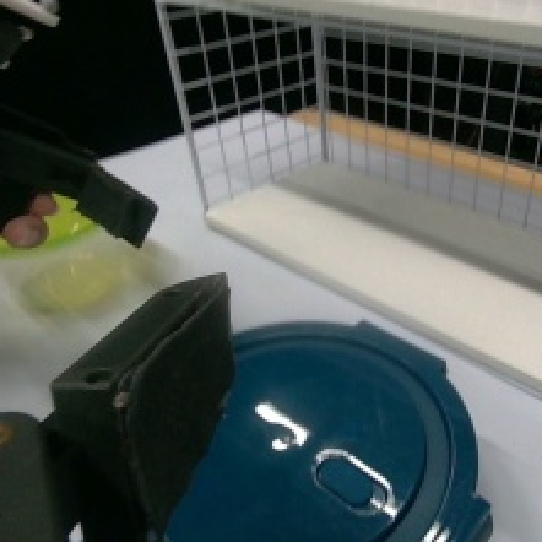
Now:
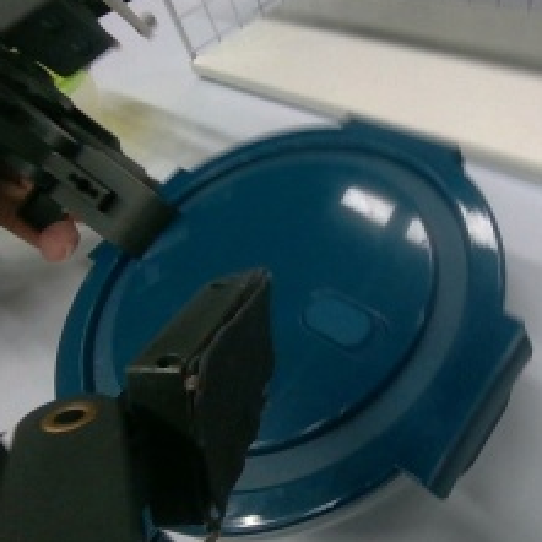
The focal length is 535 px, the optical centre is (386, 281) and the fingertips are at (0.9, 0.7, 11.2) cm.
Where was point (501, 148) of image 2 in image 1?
[468, 341]
